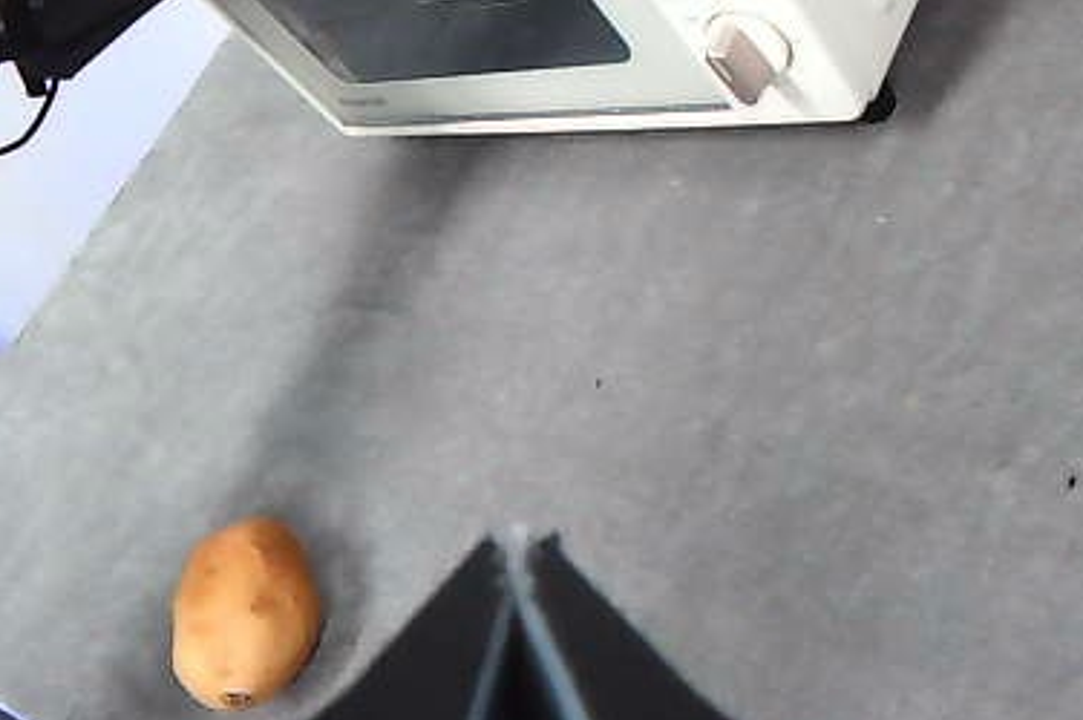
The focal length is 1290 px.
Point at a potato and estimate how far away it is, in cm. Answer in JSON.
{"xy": [246, 609], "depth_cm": 56.2}
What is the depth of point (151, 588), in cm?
69.4
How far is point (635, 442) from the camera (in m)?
0.552
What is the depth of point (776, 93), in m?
0.548
